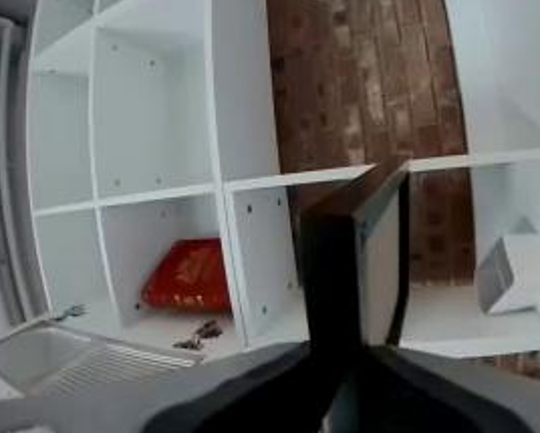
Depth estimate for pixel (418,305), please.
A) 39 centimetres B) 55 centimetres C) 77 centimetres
B
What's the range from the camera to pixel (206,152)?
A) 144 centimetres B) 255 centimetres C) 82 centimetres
C
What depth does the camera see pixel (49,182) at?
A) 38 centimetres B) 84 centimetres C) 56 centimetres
B
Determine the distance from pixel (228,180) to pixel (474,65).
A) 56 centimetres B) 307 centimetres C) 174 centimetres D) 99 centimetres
A
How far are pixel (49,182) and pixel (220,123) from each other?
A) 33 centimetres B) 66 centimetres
B
